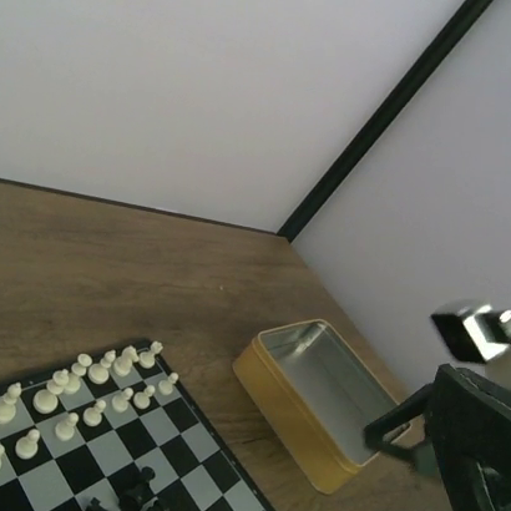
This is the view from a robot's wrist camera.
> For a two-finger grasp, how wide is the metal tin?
about 21.2cm
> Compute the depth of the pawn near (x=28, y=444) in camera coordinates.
about 36.3cm
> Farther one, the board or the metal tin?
the metal tin
